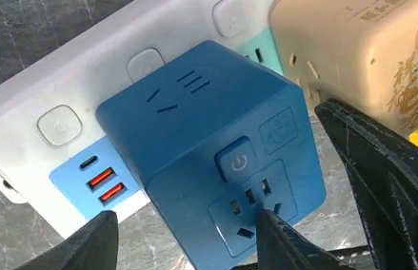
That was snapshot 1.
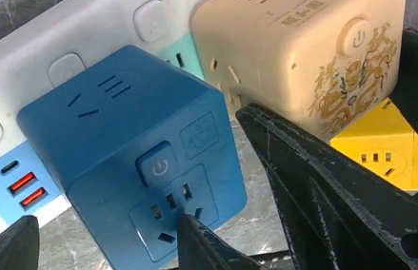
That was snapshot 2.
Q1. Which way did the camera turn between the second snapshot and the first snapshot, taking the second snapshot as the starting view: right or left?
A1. Left.

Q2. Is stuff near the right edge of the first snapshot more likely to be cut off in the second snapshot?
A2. No.

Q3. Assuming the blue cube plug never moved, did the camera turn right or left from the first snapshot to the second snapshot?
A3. Right.

